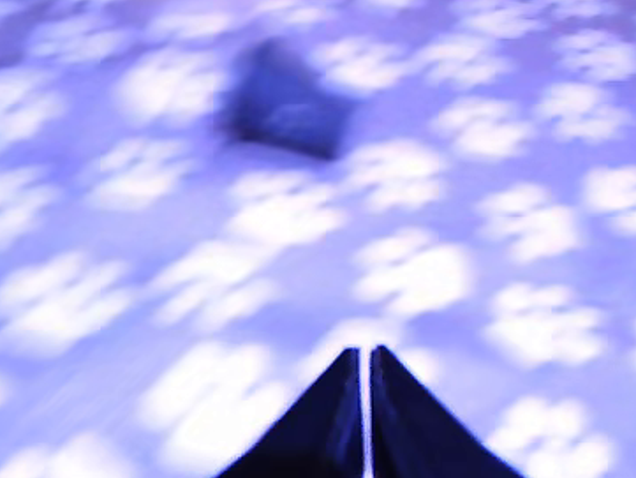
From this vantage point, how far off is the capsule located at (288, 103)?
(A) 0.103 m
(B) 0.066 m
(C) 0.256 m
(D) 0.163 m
C
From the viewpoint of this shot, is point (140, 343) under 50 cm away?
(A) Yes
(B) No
A
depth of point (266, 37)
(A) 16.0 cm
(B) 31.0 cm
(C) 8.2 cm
B
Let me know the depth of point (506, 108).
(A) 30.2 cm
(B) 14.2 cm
A
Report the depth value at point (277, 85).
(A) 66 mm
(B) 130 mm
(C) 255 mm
C
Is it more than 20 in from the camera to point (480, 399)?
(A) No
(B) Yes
A
